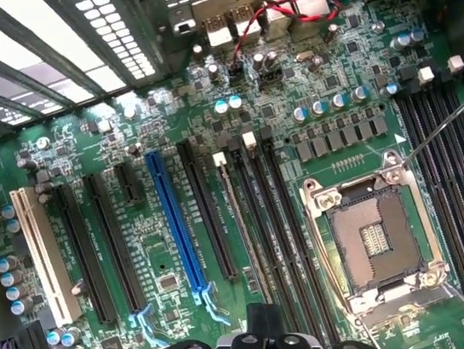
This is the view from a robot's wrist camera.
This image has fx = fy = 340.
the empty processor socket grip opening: 4.9 centimetres
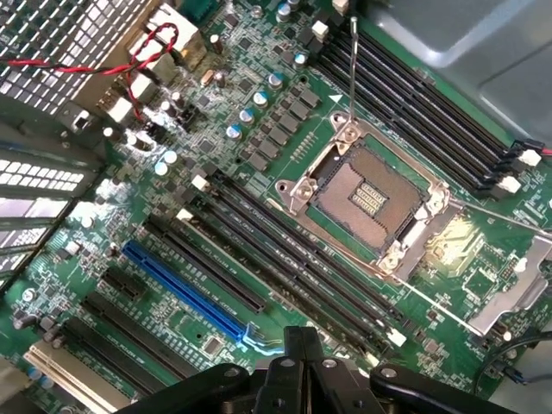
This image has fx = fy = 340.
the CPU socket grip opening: 5.7 centimetres
